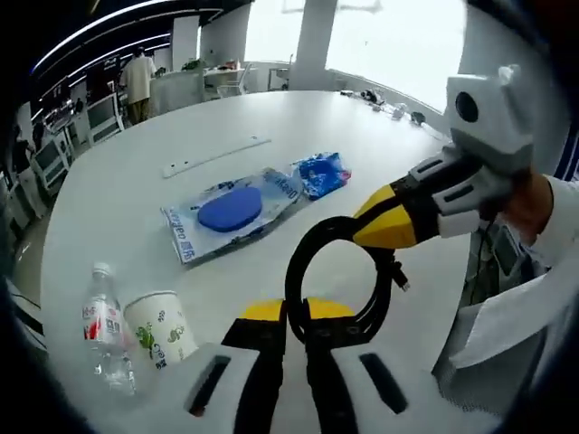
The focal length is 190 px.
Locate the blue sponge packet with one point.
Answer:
(230,213)

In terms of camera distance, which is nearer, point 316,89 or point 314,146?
point 314,146

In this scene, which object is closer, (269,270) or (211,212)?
(269,270)

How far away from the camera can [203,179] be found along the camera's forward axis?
34.2 cm

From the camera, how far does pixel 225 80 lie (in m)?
2.512

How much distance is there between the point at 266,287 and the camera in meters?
0.220

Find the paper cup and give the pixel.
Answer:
[161,330]

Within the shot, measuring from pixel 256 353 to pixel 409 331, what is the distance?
0.240 m

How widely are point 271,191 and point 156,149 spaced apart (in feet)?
1.297

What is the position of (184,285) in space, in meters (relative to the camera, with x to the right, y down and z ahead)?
(-0.141, 0.089, 0.201)

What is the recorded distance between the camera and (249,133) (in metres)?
0.506

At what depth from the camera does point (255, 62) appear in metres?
2.970

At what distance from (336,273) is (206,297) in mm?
171

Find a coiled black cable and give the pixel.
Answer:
[333, 270]

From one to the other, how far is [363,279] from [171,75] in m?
1.691

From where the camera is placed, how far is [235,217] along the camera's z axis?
10.70 inches

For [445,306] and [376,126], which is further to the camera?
[376,126]

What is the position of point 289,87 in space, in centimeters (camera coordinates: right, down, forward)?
(-8.6, -212.6, 265.5)

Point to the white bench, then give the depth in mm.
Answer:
[136, 194], 291 mm

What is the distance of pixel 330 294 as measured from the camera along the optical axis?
22.1 cm

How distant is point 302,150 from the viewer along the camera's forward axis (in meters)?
0.461

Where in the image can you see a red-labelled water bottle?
(107, 330)
